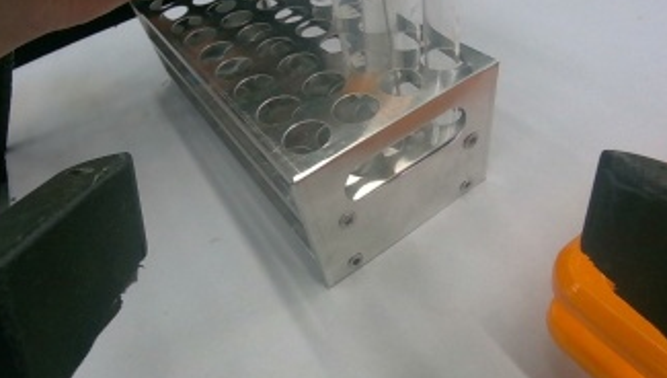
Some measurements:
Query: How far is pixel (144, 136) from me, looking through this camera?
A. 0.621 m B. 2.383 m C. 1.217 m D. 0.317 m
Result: D
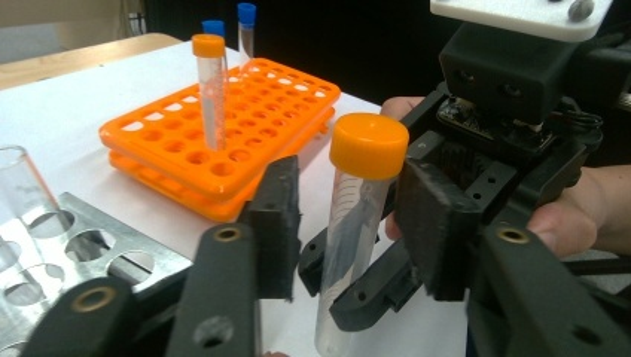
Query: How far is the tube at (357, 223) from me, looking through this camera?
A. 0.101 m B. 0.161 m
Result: A
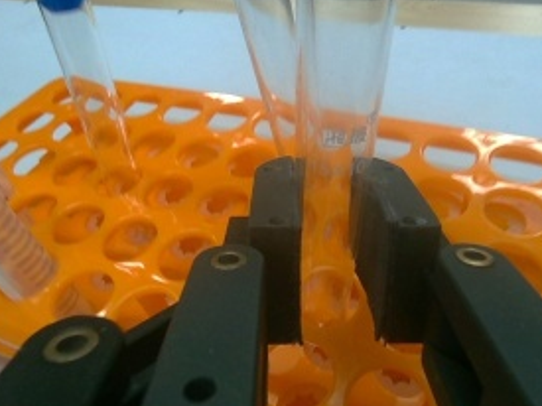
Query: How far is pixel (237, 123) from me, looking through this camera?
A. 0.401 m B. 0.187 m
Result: B
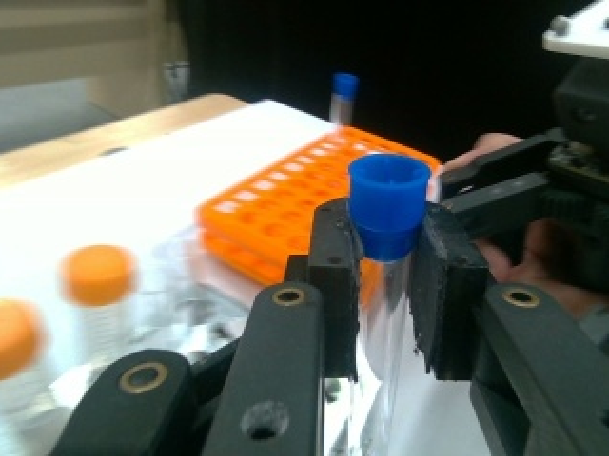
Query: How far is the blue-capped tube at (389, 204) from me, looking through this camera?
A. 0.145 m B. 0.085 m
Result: B
